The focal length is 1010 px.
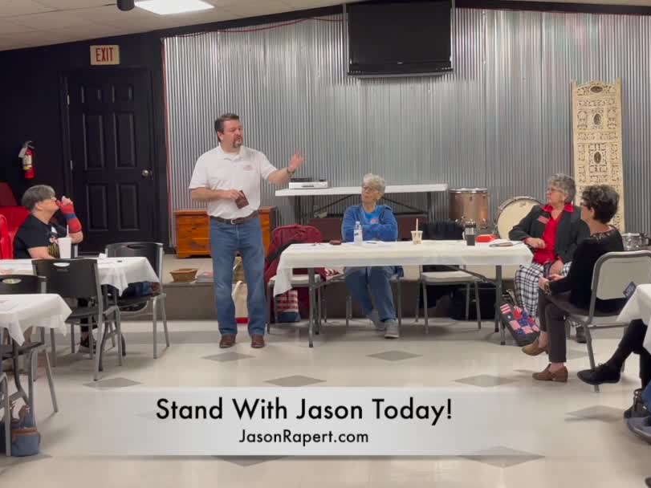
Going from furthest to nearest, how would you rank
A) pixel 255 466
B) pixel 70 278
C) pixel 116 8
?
1. pixel 116 8
2. pixel 70 278
3. pixel 255 466

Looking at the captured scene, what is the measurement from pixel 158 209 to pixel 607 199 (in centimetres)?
753

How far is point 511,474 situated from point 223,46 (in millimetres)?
8679

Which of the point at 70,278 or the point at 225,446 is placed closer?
the point at 225,446

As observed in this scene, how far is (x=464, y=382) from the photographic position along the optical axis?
5.59m

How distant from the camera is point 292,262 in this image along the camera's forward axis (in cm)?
657

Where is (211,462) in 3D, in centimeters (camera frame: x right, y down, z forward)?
(-48, 91, 419)

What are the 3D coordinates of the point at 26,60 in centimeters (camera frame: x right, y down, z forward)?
(-361, -221, 1207)

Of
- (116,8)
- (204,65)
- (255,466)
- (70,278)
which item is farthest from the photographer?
(204,65)

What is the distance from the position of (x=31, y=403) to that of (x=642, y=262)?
10.3ft

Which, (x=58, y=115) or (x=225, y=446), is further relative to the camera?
(x=58, y=115)

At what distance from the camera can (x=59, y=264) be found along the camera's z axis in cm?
587

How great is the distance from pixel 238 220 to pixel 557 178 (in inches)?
82.4

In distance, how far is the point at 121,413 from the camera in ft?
16.7

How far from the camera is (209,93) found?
11.9 metres

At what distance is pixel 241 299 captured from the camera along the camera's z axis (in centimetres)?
769

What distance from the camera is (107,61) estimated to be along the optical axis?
11.9 meters

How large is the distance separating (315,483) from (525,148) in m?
8.18

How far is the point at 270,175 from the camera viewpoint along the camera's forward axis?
22.2 feet

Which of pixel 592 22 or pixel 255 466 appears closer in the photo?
pixel 255 466

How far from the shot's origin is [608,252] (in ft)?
17.3

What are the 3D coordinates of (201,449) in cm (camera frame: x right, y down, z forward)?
(-53, 89, 435)

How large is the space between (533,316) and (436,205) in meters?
4.95
